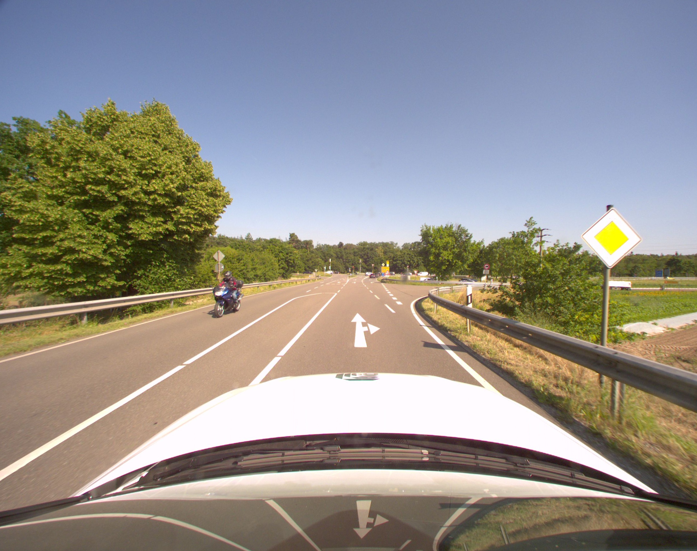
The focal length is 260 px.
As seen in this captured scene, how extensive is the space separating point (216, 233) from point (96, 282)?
6087mm

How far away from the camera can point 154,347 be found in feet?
18.5

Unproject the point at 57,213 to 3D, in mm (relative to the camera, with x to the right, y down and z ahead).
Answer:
(-11079, -2234, 9781)

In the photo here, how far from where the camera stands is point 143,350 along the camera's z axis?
5.38 metres

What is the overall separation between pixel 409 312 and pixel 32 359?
10.2 meters

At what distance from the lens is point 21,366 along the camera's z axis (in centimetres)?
456

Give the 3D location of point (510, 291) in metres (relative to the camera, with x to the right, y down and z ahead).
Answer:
(6.40, 0.71, 10.64)

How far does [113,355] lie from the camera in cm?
509

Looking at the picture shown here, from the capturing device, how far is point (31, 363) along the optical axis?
4.68 meters

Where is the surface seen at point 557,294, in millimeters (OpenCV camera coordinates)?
(7335, 713, 9360)

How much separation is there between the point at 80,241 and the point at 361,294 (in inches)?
624

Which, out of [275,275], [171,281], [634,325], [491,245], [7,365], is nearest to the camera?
[7,365]

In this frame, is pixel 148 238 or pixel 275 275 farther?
pixel 275 275

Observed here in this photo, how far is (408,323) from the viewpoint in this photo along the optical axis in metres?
8.22

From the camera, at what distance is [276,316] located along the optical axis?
31.2 feet

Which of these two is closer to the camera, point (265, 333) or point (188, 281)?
point (265, 333)

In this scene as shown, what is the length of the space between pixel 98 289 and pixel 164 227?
3.83 meters

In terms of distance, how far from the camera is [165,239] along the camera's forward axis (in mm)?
13824

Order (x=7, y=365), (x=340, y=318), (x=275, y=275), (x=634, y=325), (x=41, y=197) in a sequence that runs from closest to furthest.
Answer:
(x=7, y=365) < (x=340, y=318) < (x=41, y=197) < (x=634, y=325) < (x=275, y=275)

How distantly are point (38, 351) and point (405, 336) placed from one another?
7.93 m

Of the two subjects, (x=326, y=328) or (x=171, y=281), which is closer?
(x=326, y=328)

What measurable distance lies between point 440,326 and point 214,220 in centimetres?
1275

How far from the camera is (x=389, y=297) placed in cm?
1761
